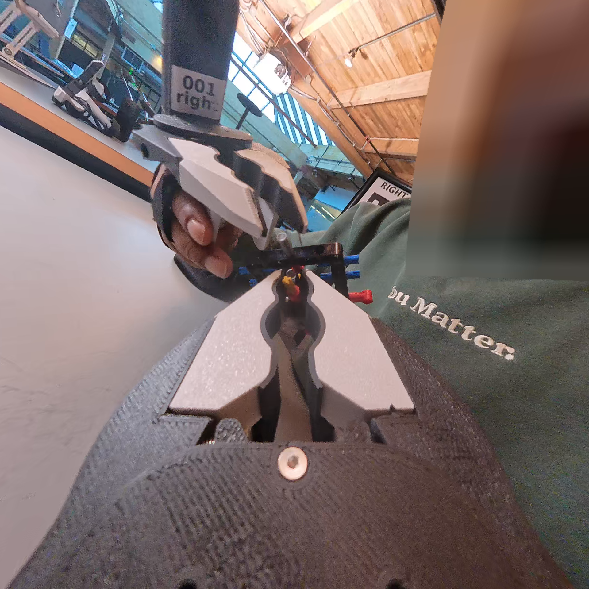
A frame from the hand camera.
[request] distance from camera to point column 58, row 225? Report lengths in centimetres. Just the number.
[reply] 27.8
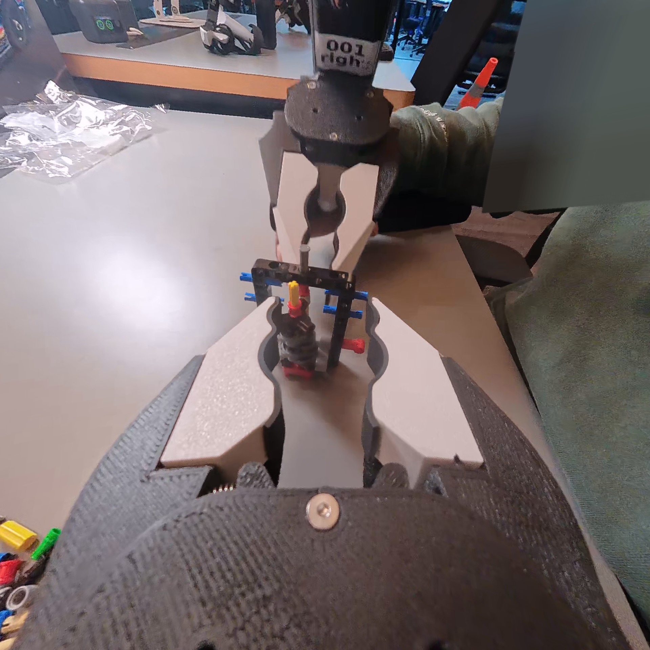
[request] distance from camera to the grey axle @ column 304, row 258? Report lengths in centimetres. Just the number.
[reply] 14.3
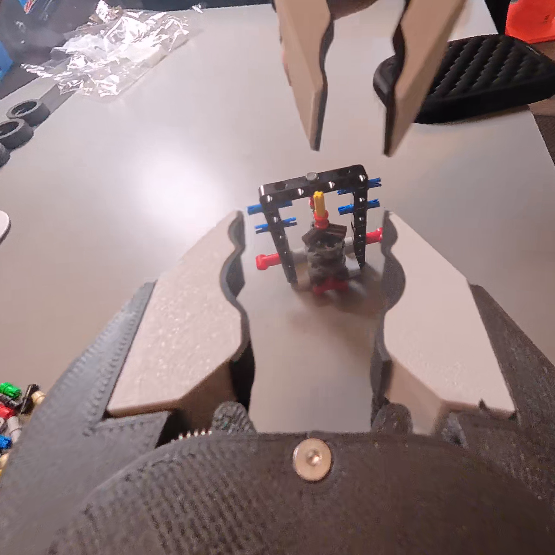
[request] distance from camera to the small lego assembly @ column 317, row 232? Report lengths in centimetres. Just the number.
[reply] 17.2
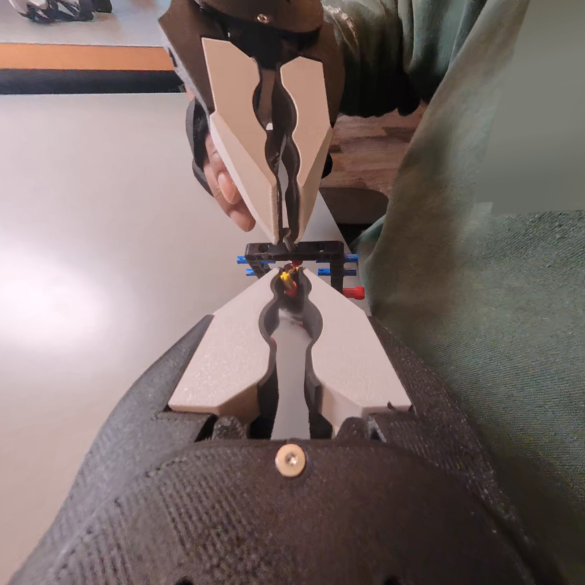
[request] distance from camera to the red pin @ column 354, row 292? Report lengths in centimetres. Just the number.
[reply] 15.5
